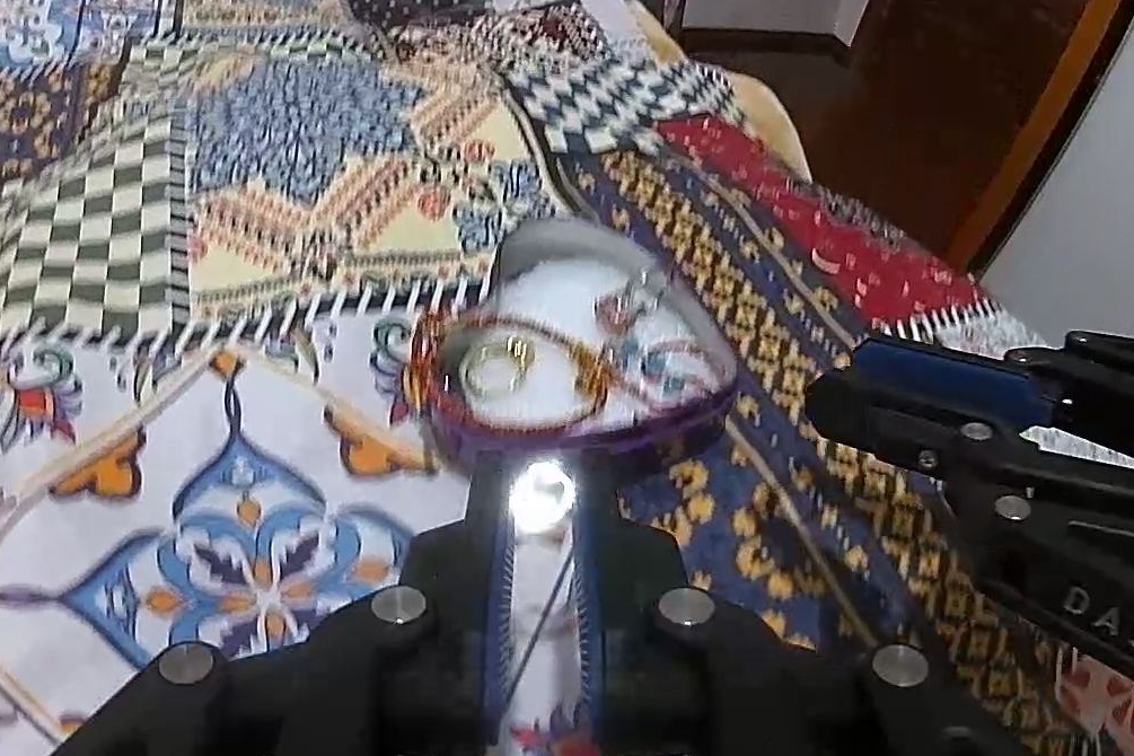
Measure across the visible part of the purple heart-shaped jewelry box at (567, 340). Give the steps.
Actual size ≈ 9.6 cm
Edges: (434, 352), (715, 327)
Size in pixels = √((715 − 434)² + (352 − 327)²) = 282 px
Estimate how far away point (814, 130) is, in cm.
175.1
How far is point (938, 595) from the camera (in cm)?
19.3
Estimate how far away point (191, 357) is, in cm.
22.6
